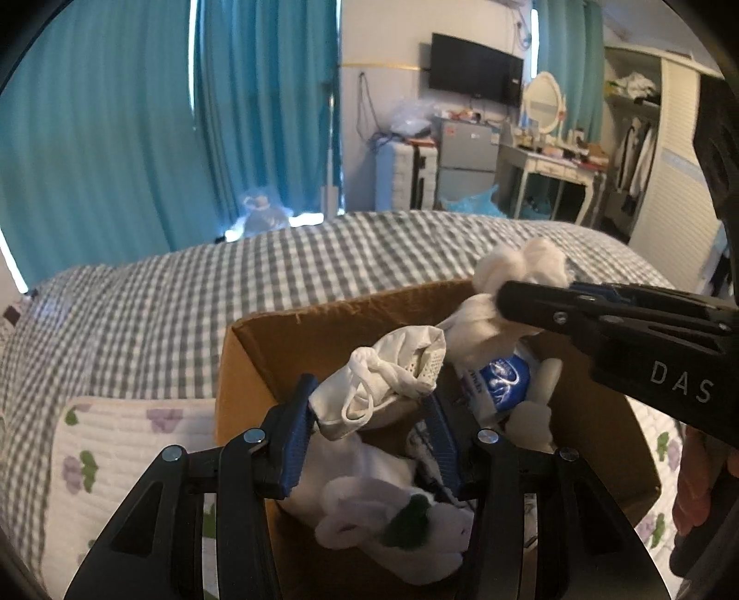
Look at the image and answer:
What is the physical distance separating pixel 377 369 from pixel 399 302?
0.078 m

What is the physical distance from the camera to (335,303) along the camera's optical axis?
0.160m

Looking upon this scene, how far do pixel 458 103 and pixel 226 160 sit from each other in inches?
64.39

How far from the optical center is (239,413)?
129 mm

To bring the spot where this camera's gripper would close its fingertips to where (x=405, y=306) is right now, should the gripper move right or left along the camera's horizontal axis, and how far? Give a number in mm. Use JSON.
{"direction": "right", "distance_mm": 24}

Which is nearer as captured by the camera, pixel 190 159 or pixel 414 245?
pixel 414 245

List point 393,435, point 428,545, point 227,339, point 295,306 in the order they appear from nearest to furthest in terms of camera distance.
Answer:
point 428,545
point 227,339
point 393,435
point 295,306

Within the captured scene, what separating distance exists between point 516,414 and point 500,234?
0.349 metres

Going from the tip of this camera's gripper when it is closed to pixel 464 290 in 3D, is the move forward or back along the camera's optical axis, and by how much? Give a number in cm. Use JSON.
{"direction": "forward", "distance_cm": 4.7}

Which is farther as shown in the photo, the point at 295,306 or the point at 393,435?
the point at 295,306

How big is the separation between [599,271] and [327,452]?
50.0 centimetres

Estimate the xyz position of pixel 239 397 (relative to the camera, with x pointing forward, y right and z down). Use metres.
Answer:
(0.136, -0.068, 0.046)

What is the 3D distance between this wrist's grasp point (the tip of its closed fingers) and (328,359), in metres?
0.060

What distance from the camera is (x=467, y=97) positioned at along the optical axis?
1.458m

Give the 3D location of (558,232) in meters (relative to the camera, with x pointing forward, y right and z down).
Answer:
(0.459, 0.382, -0.155)

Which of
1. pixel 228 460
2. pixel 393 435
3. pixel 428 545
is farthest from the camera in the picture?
pixel 393 435

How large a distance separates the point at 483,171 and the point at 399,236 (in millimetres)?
1509

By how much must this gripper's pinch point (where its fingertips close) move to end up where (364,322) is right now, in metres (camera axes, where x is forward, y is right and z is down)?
(0.041, -0.001, -0.027)

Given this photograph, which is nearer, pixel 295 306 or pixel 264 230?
pixel 295 306

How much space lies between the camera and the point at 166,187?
3.452ft

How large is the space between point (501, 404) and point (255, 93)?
204.0 cm

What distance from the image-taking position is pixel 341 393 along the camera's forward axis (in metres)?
0.092

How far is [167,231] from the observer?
110.3 centimetres

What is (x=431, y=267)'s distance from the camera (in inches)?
12.79

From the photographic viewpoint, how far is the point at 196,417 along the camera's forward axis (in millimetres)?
202

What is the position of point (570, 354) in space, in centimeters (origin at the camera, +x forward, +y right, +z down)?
(15.8, 13.9, 3.0)

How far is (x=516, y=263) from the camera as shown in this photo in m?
0.125
